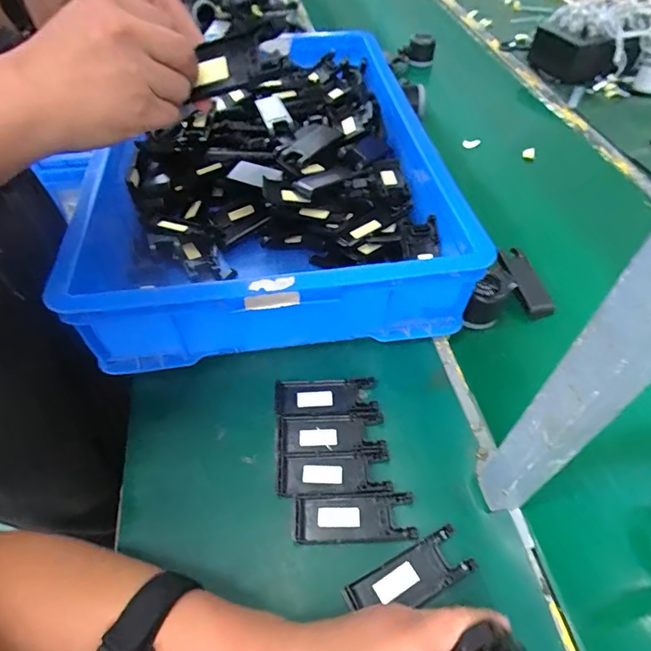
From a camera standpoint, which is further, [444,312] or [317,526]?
[444,312]

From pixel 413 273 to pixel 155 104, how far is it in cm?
25.6

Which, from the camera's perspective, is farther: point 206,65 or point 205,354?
point 205,354

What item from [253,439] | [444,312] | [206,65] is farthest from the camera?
[444,312]

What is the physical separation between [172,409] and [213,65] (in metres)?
0.314

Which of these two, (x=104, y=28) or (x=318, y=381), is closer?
(x=104, y=28)

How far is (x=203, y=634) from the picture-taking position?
25.3 centimetres

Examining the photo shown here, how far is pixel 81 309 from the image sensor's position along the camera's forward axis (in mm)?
394

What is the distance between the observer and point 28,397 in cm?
53.0

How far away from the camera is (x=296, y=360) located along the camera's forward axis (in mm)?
498

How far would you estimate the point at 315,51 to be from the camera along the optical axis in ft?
2.697

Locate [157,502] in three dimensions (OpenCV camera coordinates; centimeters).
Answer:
(-14.8, 15.6, 39.9)

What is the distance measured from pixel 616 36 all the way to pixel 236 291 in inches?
39.94

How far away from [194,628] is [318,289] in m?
0.270

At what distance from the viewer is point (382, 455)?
0.426m

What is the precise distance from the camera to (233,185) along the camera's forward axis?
0.629 metres

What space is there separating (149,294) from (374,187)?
313mm

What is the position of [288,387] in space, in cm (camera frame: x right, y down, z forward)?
(-3.9, 6.5, 47.5)

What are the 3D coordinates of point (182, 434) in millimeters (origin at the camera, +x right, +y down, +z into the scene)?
(-140, 107, 444)

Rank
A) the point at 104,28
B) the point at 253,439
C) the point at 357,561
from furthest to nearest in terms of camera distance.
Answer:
the point at 253,439 → the point at 357,561 → the point at 104,28

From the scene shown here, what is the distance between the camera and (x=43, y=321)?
0.497 m

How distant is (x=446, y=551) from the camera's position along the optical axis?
37.5 cm

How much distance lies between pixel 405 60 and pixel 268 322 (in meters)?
0.881
